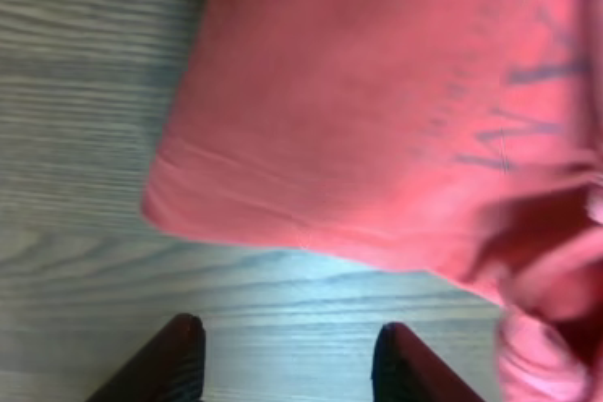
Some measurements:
Query: With a tolerance of 0.03 metres, is the gripper pointed at the fabric @ x=491, y=106? Format: JSON
Result: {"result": false}
Query: how far in front of the tool tip is the fabric @ x=491, y=106, along the approach
I need it in metres. Format: JSON
Result: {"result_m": 0.060}
